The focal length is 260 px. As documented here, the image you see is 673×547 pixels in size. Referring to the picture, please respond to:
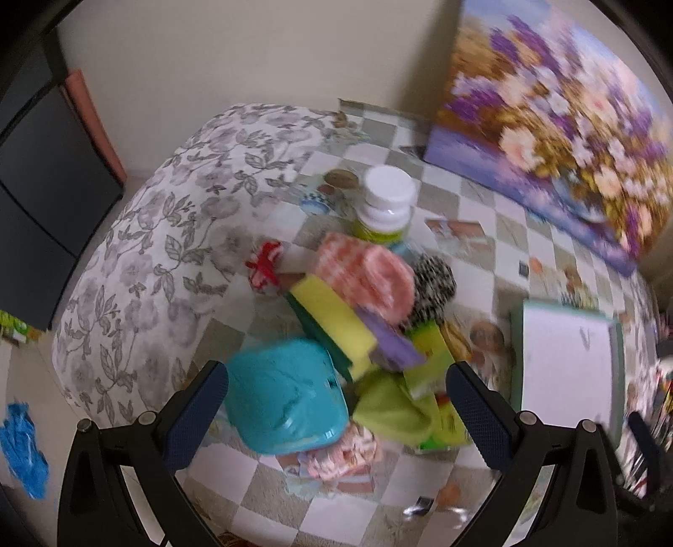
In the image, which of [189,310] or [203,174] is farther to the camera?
[203,174]

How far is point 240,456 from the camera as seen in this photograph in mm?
217

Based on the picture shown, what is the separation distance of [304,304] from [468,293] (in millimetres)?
219

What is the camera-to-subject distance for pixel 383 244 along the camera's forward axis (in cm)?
28.0

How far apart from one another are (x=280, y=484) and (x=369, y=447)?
10.2 centimetres

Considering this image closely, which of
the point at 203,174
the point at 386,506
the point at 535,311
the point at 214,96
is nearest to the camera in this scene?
the point at 386,506

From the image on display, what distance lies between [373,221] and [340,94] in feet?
1.269

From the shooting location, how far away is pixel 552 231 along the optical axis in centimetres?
34.2

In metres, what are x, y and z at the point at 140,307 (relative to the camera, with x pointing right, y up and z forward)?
(-0.266, -0.025, 0.279)

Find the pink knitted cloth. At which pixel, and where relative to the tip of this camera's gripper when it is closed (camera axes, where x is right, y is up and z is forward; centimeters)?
(366,269), offset (2.6, 5.1, 8.0)

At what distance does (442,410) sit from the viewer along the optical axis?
216 mm

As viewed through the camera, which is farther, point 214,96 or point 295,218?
point 214,96

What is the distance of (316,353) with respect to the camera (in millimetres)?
181

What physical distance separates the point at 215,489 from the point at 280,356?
195 mm

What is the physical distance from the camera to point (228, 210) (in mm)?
341

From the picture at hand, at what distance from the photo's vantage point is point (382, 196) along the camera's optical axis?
0.725 feet

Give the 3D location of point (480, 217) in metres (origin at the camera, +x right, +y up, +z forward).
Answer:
(0.226, 0.112, 0.344)

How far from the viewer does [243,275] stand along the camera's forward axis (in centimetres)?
29.9
